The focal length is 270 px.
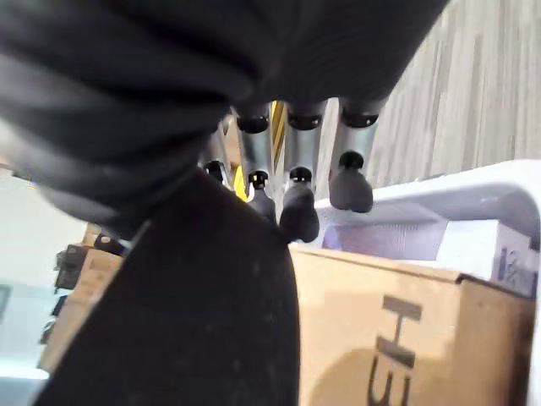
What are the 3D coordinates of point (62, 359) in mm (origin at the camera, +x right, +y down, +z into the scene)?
(-33, 24, 46)

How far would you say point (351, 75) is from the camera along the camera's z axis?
0.264 feet

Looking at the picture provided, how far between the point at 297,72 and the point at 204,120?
0.115ft

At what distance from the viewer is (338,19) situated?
60 mm

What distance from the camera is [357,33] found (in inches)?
2.56

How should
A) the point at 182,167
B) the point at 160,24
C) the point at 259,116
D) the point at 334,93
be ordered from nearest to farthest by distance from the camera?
1. the point at 160,24
2. the point at 182,167
3. the point at 334,93
4. the point at 259,116

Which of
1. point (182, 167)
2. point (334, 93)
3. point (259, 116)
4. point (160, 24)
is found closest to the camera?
point (160, 24)

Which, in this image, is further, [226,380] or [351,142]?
[351,142]

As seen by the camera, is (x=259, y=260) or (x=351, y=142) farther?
(x=351, y=142)

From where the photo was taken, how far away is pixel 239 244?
3.12 inches

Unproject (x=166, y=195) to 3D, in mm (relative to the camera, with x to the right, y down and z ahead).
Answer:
(-23, -5, 68)

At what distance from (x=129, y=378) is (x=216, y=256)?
32mm

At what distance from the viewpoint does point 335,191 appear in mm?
124

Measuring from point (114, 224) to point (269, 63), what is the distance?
0.181ft

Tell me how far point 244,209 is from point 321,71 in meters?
0.047

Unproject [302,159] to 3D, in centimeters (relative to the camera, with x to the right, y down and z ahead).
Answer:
(2.3, -2.9, 13.7)

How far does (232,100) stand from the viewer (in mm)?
66

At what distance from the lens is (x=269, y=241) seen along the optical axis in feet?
0.299

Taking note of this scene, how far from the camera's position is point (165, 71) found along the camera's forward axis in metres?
0.049

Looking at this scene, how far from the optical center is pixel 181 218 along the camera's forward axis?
2.75 inches

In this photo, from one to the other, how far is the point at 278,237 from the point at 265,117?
61 millimetres

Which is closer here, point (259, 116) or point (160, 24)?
point (160, 24)

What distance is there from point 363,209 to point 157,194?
3.56 inches
